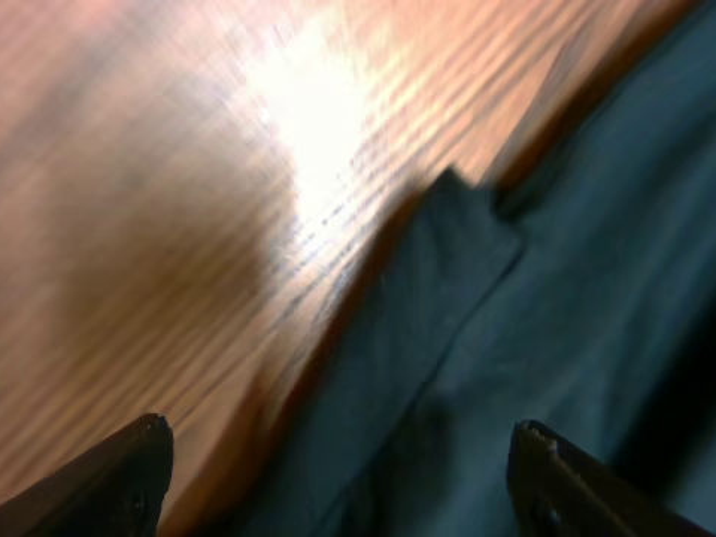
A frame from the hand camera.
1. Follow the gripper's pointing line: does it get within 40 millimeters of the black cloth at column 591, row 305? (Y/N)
N.
